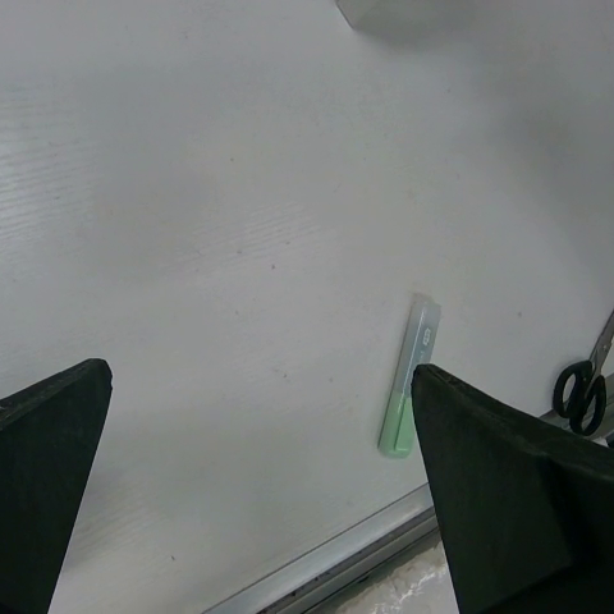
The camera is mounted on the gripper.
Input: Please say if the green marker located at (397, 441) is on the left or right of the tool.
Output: right
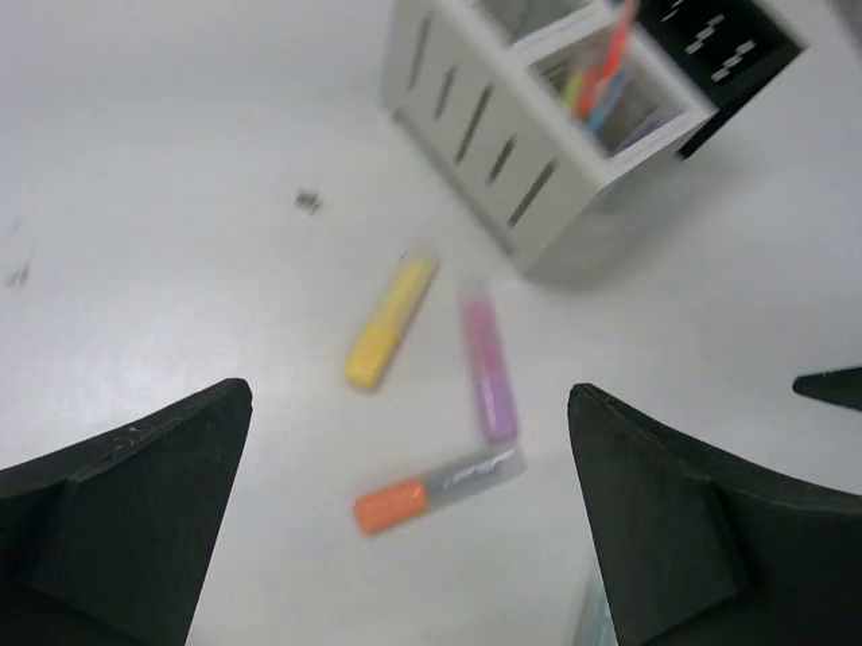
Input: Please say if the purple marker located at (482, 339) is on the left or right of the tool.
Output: right
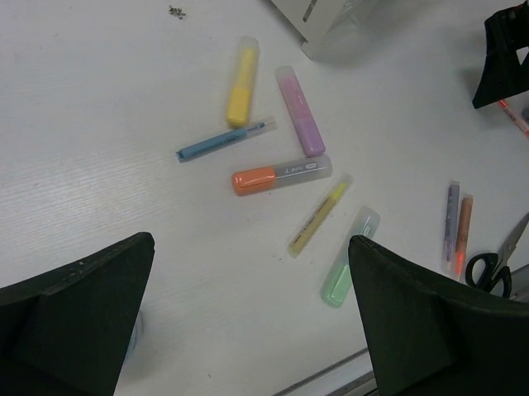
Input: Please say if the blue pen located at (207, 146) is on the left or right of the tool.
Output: left
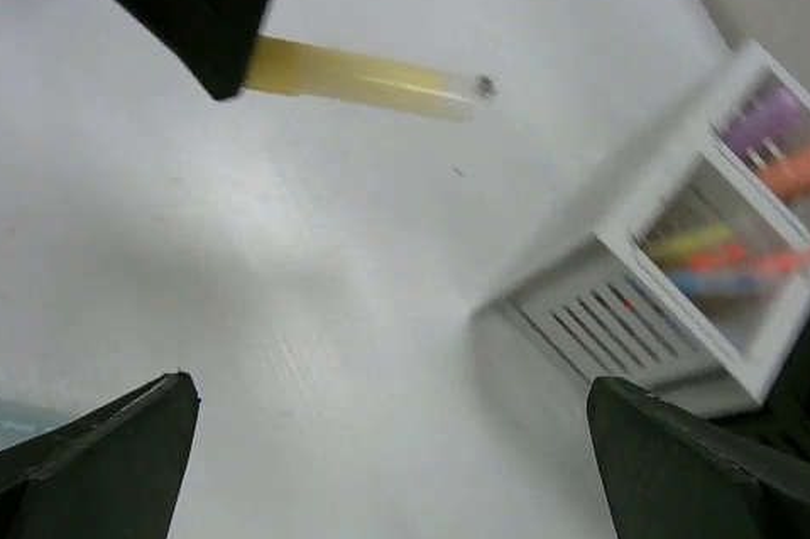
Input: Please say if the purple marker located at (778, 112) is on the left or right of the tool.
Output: right
